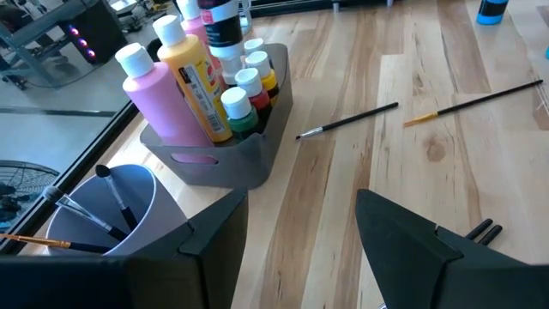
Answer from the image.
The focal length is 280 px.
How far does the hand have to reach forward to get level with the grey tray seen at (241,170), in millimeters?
Approximately 179 mm
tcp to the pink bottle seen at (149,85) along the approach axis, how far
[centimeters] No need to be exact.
Approximately 17 cm
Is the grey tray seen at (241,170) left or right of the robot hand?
Left
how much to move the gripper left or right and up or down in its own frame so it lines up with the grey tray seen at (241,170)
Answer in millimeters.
Left by 48 mm, down by 60 mm
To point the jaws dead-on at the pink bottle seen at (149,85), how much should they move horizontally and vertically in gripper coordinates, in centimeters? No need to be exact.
Left by 13 cm, up by 3 cm
